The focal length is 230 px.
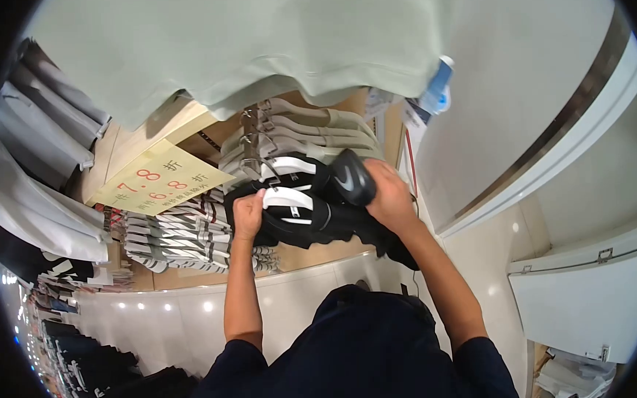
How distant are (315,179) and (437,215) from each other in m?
1.392

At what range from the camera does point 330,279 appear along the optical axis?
5.101 feet

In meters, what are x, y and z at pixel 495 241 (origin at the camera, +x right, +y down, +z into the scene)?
(1.066, 0.271, 1.025)

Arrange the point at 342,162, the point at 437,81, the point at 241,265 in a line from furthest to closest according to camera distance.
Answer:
the point at 241,265, the point at 342,162, the point at 437,81

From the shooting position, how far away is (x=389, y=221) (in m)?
0.394

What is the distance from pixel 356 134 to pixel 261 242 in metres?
0.469

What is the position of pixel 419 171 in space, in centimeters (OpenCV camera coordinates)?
(72.2, -19.2, 148.6)

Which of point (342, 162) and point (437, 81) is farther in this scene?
point (342, 162)

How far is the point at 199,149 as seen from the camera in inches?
27.98

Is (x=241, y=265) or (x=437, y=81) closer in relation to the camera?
(x=437, y=81)

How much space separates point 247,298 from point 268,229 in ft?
0.893

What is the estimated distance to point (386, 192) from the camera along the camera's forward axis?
377mm

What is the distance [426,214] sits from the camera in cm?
148.9

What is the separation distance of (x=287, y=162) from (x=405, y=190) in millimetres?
233

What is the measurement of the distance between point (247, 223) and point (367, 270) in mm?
1214

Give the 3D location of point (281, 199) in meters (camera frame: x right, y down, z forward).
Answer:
(-0.070, 0.002, 0.424)

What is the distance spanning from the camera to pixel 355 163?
377mm

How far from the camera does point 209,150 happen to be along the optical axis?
74.1 cm

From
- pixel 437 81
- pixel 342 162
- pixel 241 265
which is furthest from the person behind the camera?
pixel 241 265

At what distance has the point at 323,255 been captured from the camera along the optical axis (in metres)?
1.530

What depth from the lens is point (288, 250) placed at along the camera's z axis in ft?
5.043

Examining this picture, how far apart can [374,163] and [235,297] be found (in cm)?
40.8
